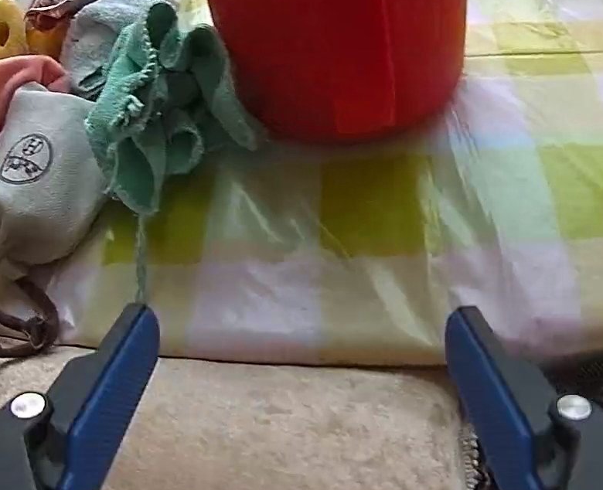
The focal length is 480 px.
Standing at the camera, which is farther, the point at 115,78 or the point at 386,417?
the point at 115,78

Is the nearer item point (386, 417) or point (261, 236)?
point (386, 417)

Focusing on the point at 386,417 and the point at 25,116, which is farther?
the point at 25,116

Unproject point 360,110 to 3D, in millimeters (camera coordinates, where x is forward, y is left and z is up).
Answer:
(163, -21, 47)

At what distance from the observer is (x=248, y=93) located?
8.76 inches

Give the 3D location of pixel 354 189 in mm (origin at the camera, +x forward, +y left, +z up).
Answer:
(229, -26, 27)

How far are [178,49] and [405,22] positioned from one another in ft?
0.38

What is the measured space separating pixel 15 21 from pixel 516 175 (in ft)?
1.14

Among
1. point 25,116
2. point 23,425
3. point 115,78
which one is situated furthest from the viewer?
point 25,116

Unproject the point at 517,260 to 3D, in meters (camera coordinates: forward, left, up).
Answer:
(0.196, -0.095, -0.009)

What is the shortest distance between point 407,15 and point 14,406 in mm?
181

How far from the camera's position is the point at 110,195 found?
248mm

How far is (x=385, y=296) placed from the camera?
20.0 centimetres

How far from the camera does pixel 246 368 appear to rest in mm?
193

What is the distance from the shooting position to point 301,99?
21.2 centimetres

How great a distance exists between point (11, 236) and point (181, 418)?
0.444ft

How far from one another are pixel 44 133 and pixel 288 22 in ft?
0.49

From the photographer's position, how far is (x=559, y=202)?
0.20 m

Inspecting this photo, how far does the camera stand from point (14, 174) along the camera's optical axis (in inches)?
8.41

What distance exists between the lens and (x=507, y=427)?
0.08 metres

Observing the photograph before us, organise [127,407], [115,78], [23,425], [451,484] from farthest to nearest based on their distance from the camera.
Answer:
[115,78]
[451,484]
[127,407]
[23,425]

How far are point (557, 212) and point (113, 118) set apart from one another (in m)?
0.21

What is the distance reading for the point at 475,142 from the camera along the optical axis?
0.23m
